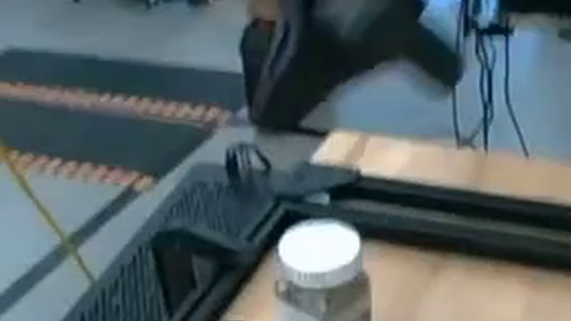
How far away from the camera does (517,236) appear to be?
0.491 m

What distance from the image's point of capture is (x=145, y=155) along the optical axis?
2.530 meters

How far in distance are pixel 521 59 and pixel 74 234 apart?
6.800ft

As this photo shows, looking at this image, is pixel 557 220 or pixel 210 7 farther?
pixel 210 7

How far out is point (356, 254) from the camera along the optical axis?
0.341 m

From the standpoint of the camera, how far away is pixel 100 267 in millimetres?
1957

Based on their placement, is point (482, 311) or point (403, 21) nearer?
point (403, 21)

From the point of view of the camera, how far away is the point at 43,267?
1.987m

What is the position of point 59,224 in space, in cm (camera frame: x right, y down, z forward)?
(-69.0, 20.8, 218.1)

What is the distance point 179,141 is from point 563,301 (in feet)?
7.381

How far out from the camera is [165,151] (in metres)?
2.549

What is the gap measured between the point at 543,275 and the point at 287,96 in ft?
0.852

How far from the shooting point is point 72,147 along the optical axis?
264.6 centimetres

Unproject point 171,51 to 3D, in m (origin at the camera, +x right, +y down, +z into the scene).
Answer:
(-0.536, -0.519, 3.464)

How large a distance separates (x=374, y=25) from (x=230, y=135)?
2.388 meters

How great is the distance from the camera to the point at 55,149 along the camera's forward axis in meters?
2.640

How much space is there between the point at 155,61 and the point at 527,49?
5.841 feet

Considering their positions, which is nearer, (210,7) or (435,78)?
(435,78)

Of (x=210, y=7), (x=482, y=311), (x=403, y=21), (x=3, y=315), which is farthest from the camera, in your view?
(x=210, y=7)

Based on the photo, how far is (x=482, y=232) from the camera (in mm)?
497

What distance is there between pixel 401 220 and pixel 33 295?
1588 mm

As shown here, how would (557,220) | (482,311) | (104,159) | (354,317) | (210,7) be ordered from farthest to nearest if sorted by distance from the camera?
(210,7) → (104,159) → (557,220) → (482,311) → (354,317)

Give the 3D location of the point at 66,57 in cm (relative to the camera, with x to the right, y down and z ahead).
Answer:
(-103.7, -47.9, 349.2)
